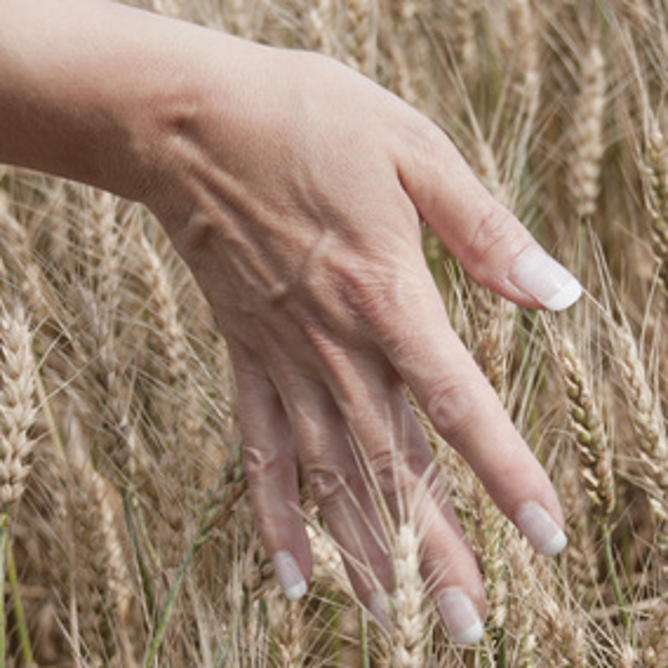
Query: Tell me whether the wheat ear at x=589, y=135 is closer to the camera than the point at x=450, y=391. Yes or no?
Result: no
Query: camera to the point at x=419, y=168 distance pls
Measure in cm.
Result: 55.6
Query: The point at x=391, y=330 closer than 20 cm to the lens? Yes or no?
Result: no
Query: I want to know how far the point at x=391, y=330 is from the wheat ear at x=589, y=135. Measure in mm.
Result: 259
